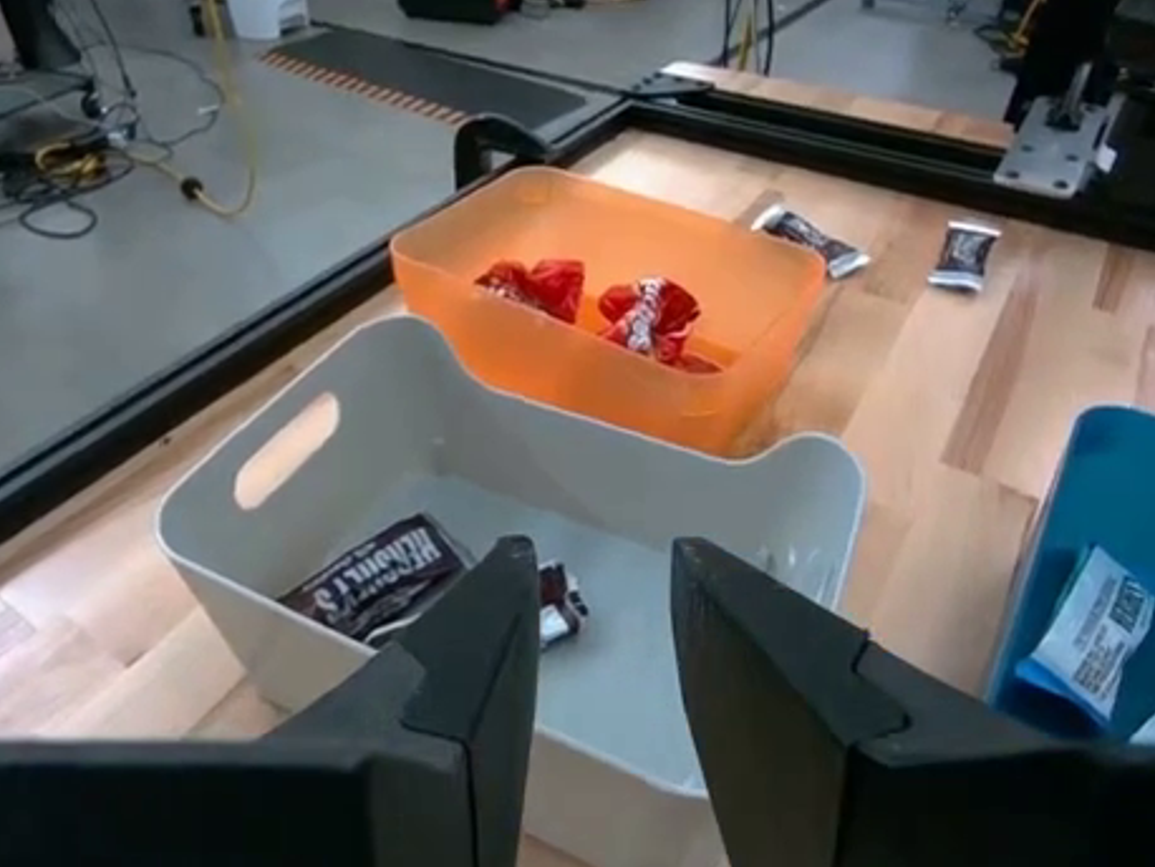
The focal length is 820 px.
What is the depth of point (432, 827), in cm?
4.8
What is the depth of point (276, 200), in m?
2.52
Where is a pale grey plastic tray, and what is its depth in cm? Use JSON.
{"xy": [387, 442], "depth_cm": 33.8}
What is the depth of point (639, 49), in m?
3.63
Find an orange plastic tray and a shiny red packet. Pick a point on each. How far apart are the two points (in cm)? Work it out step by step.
Orange plastic tray: pixel (543, 215), depth ≈ 47.3 cm
Shiny red packet: pixel (543, 286), depth ≈ 43.6 cm
Offset in the image plane ≈ 4.7 cm
Depth offset = 47.3 − 43.6 = 3.7 cm
Distance = √(offset in the image plane² + depth offset²) = √(4.7² + 3.7²) = 6.0 cm
